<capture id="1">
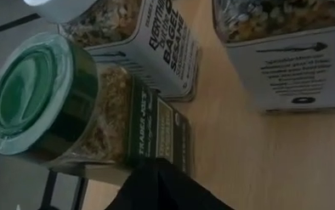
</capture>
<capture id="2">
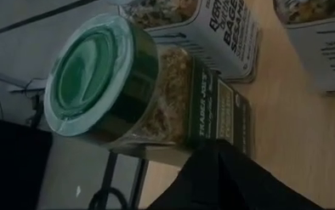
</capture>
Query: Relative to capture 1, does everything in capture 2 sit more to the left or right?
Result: right
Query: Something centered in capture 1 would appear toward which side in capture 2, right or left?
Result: right
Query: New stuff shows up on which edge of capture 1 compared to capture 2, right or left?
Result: right
